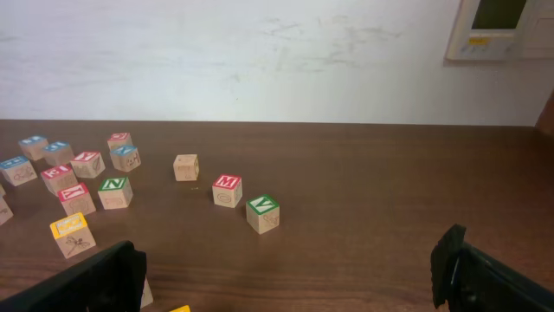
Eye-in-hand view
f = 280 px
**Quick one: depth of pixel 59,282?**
0.062m.

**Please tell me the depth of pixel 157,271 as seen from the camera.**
0.287m.

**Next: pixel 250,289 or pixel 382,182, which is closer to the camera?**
Pixel 250,289.

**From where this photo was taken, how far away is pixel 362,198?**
0.393m.

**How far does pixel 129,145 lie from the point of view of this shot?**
0.487m.

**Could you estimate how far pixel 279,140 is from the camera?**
0.545m.

